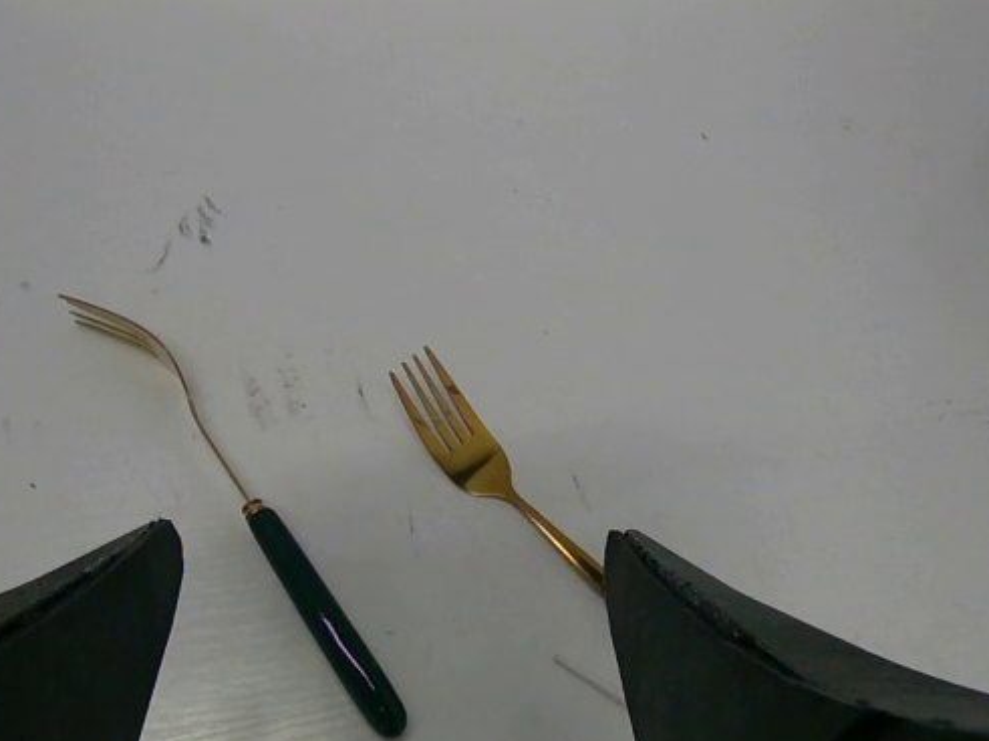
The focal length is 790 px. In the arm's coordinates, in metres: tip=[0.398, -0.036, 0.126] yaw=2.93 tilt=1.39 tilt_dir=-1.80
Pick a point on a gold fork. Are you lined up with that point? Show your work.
Gold fork: at (476, 446)
Going straight down, the gripper lands at: (367, 675)
Error right in the picture ≈ 0.035 m
Error up in the picture ≈ 0.084 m
Picture right, in the arm's axes = (cos(yaw), sin(yaw)) = (cos(2.93), sin(2.93)) = (-0.978, 0.210)
Picture up, in the arm's axes = (-sin(yaw), cos(yaw)) = (-0.210, -0.978)
Move = error right * picture right + error up * picture up = 0.035 * (-0.978, 0.210) + 0.084 * (-0.210, -0.978) = (-0.052, -0.075) m
Goal = tip + move = (0.398, -0.036) + (-0.052, -0.075) = (0.346, -0.111) m
Distance to move = sqrt((-0.052)^2 + (-0.075)^2) = 0.091 m
Lined up (within 0.02 m)? 0.091 >= 0.02, so no
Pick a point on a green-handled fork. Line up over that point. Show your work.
Green-handled fork: at (307, 617)
Going straight down, the gripper lands at: (367, 675)
Error right in the picture ≈ -0.020 m
Error up in the picture ≈ 0.018 m
Picture right, in the arm's axes = (cos(yaw), sin(yaw)) = (cos(2.93), sin(2.93)) = (-0.978, 0.210)
Picture up, in the arm's axes = (-sin(yaw), cos(yaw)) = (-0.210, -0.978)
Move = error right * picture right + error up * picture up = -0.020 * (-0.978, 0.210) + 0.018 * (-0.210, -0.978) = (0.016, -0.022) m
Goal = tip + move = (0.398, -0.036) + (0.016, -0.022) = (0.414, -0.058) m
Distance to move = sqrt(0.016^2 + (-0.022)^2) = 0.027 m
Lined up before moving (within 0.02 m)? 0.027 >= 0.02, so no
